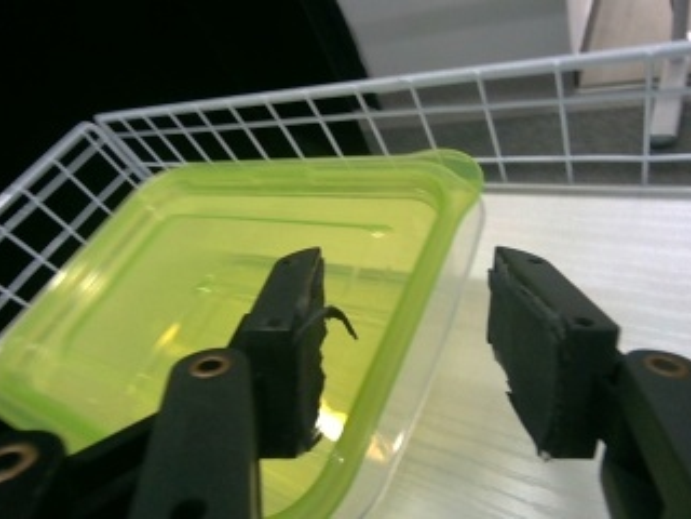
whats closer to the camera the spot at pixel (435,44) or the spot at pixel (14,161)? spot at pixel (14,161)
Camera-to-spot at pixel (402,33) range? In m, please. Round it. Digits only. 1.6
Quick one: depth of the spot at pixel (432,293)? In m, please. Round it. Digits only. 0.1
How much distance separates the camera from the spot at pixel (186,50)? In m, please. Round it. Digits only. 1.3
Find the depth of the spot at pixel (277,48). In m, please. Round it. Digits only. 1.3
